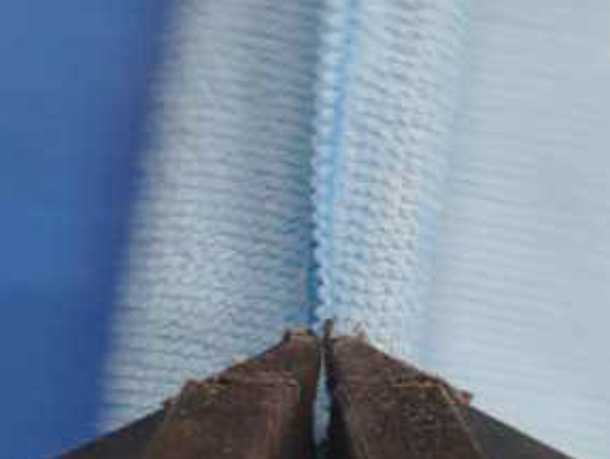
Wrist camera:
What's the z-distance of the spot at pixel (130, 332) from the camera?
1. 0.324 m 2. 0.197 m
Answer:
2.
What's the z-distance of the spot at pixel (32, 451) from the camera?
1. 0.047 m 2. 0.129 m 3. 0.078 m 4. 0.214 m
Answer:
2.
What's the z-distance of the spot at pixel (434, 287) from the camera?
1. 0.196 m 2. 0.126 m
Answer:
1.
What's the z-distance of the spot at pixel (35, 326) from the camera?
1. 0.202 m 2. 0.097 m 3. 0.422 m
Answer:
1.
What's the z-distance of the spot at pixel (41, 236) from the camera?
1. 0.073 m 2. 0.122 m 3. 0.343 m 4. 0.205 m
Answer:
4.
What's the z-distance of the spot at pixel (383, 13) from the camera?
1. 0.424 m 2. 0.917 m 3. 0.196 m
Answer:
3.
